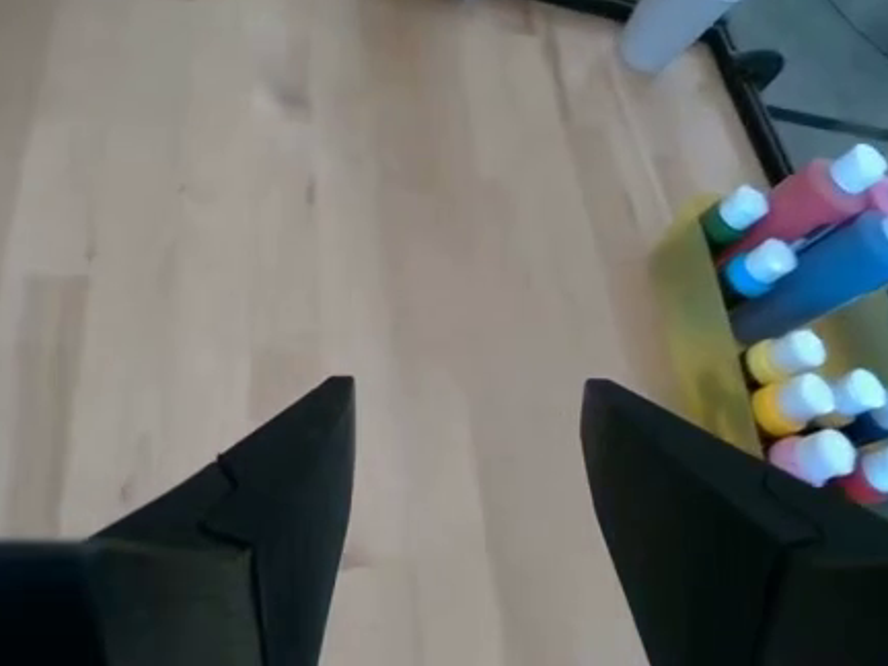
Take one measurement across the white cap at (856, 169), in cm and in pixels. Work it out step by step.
Real span ≈ 3.3 cm
Edges: (837, 184), (878, 153)
Span in the image = sqrt((878 - 837)^2 + (184 - 153)^2) = 51 px
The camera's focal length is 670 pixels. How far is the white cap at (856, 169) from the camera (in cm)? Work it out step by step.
Depth = focal length * real span / span in the image = 670 * 3.3 / 51 = 43.4 cm
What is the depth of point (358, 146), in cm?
51.8
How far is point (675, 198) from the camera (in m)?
0.62
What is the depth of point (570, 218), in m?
0.56
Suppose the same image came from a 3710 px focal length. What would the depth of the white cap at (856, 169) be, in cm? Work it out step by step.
Depth = focal length * real span / span in the image = 3710 * 3.3 / 51 = 240.1 cm
